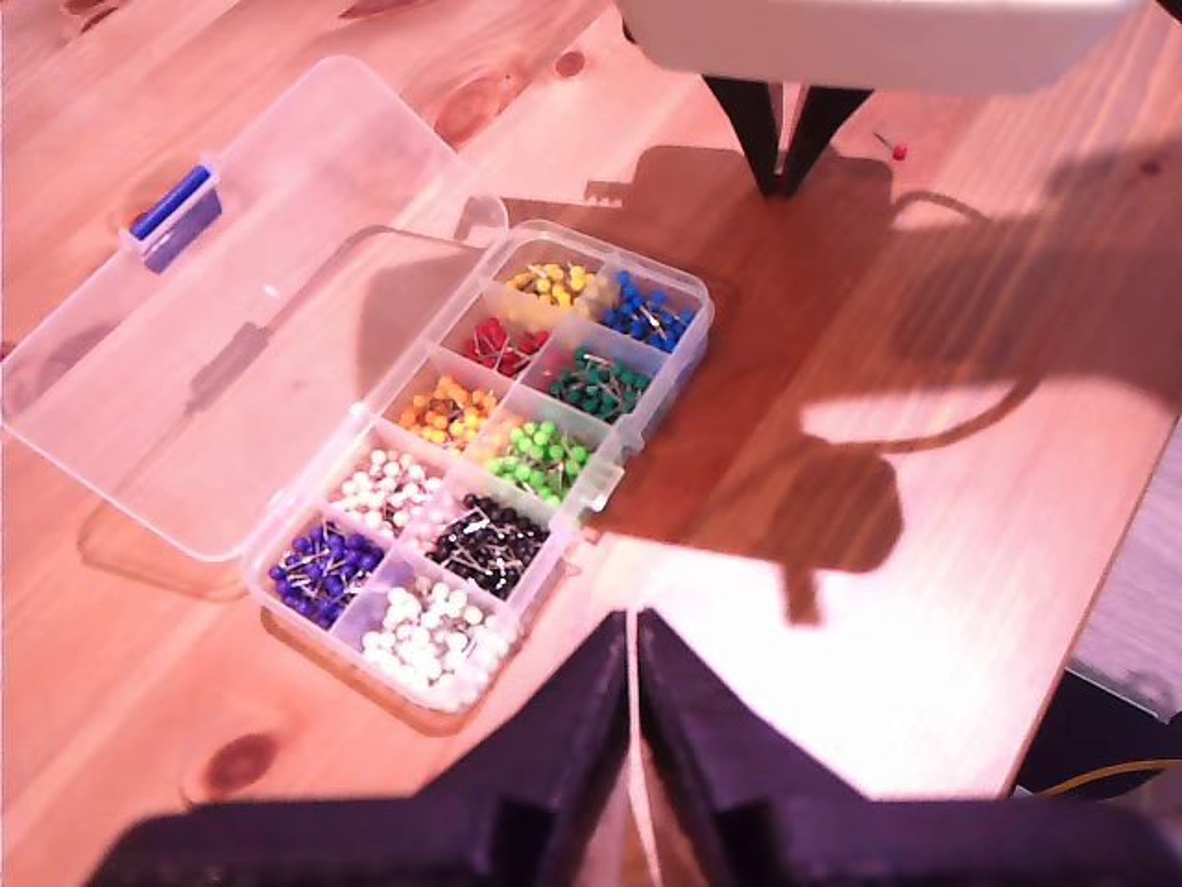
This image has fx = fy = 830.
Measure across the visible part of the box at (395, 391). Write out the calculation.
Real size ≈ 12.6 cm
Edge pixels: (135, 224), (586, 513)
Apparent size = √((586 − 135)² + (513 − 224)²) = 536 px
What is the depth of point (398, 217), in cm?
27.0
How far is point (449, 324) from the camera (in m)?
0.234
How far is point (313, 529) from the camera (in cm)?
21.0
